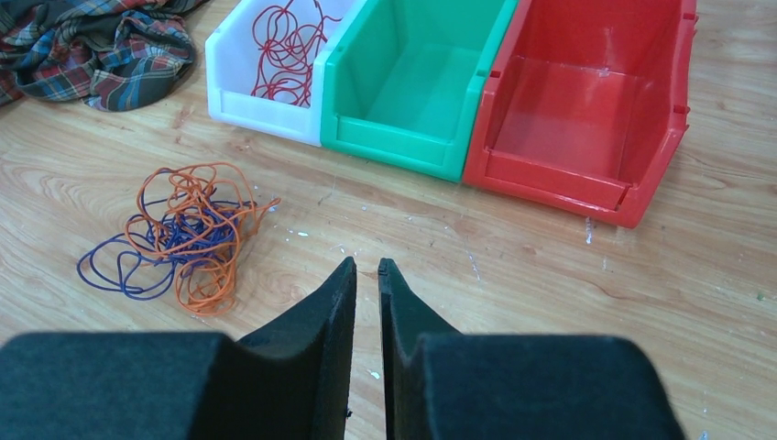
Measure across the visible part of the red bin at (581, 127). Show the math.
Real size: about 12.0 cm
Opposite edges: (491, 70), (685, 120)
Apparent size = sqrt((685 - 491)^2 + (120 - 70)^2) = 200 px
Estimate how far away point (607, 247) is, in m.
0.282
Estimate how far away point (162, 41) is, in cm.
44.7
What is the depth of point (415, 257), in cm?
30.0
